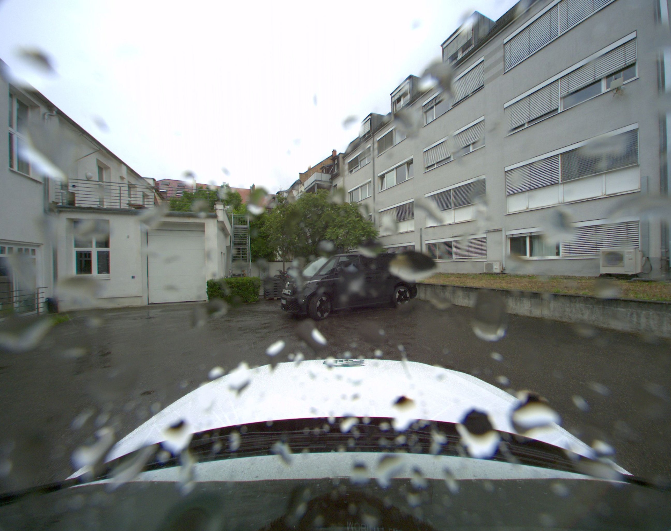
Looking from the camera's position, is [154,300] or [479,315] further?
[154,300]

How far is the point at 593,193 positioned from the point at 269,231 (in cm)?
1804

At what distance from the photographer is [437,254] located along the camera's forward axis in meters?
16.2

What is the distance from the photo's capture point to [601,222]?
365 inches

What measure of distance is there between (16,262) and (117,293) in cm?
347

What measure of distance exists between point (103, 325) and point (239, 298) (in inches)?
218

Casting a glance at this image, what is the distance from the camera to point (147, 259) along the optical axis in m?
11.4

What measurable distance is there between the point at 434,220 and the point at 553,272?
718cm

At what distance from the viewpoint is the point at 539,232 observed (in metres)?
11.1

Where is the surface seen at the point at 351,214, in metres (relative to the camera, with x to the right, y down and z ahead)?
(0.87, -3.87, 20.10)

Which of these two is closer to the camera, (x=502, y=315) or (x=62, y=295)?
(x=502, y=315)

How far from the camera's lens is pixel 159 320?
11446mm

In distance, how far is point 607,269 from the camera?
8.84 metres

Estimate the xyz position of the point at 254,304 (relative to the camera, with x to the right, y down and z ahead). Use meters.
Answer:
(-3.62, 1.68, 10.59)

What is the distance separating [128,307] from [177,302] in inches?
69.6

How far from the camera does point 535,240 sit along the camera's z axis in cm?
1151

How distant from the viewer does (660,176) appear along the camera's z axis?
797 cm

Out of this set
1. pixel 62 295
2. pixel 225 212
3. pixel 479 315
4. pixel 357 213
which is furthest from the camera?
pixel 357 213

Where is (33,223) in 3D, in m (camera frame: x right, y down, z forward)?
(-10.90, -1.41, 8.91)

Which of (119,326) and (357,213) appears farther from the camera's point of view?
(357,213)

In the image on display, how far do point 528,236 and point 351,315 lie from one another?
9.73 meters

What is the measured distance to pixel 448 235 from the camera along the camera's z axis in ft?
49.9

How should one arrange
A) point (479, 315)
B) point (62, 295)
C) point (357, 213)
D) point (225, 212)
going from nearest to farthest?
1. point (479, 315)
2. point (62, 295)
3. point (225, 212)
4. point (357, 213)
